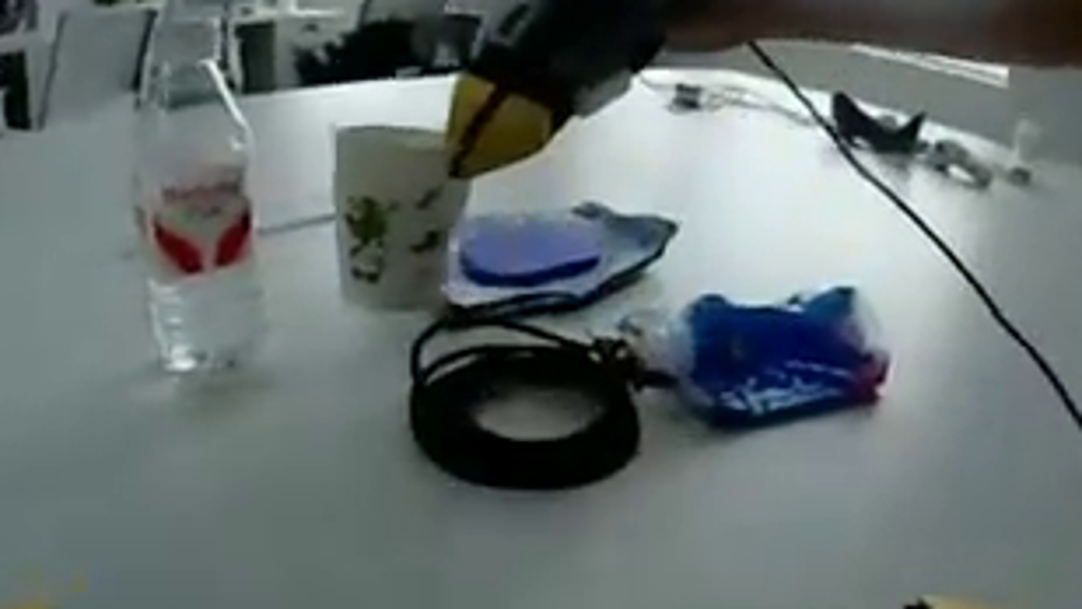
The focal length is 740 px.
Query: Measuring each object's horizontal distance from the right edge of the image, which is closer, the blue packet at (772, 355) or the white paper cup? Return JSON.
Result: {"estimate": "the blue packet"}
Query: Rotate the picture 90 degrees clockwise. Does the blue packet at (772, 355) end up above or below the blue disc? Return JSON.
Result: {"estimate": "below"}
